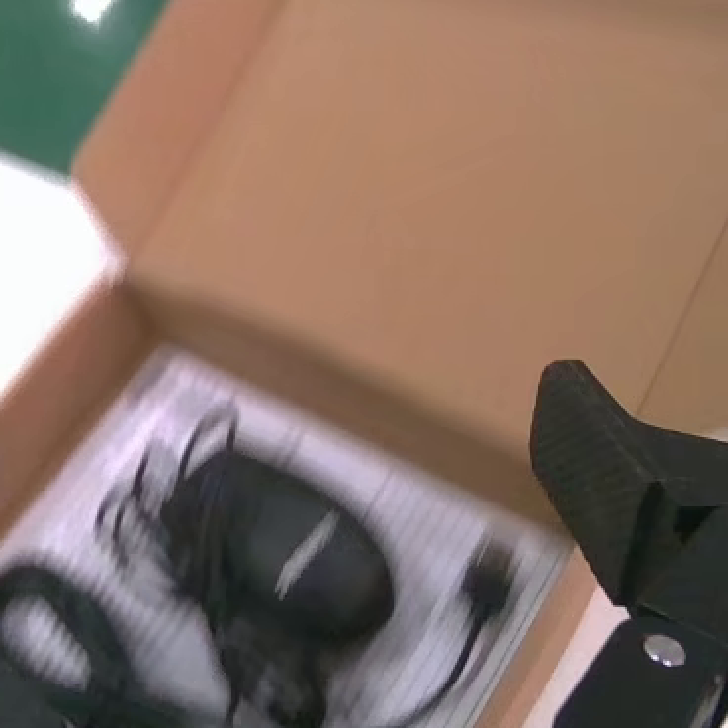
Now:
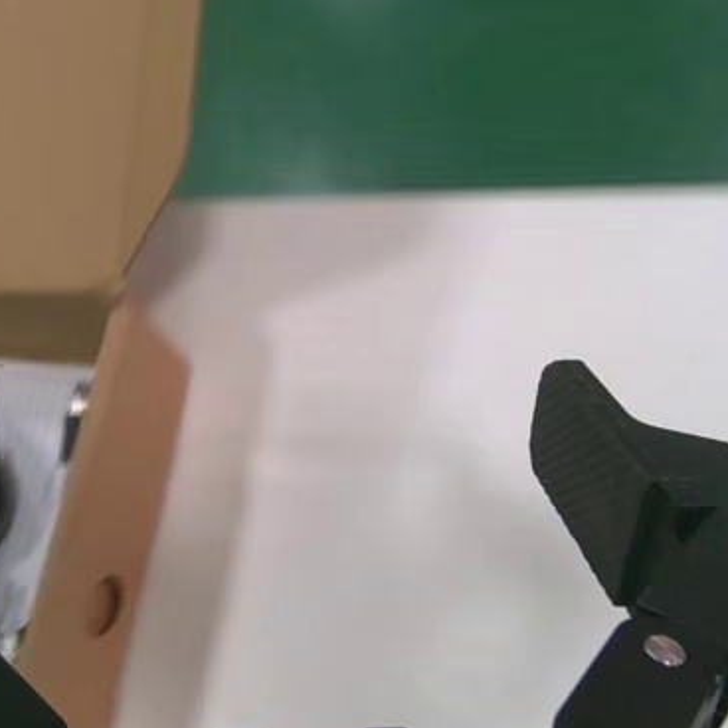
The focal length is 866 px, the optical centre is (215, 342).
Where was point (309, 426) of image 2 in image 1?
hidden
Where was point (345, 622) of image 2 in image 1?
out of view
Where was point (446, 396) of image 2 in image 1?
out of view
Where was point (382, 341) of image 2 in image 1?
out of view
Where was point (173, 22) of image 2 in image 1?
out of view
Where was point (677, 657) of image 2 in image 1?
on the gripper
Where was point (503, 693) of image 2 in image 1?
out of view
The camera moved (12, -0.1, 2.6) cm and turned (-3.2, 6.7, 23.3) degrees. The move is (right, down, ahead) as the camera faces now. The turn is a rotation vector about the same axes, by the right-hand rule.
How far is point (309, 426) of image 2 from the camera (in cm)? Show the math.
In image 1: hidden, so can't triangulate
Depth ~ 25.3 cm
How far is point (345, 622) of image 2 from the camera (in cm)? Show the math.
In image 1: out of view, so can't triangulate
Depth ~ 23.1 cm
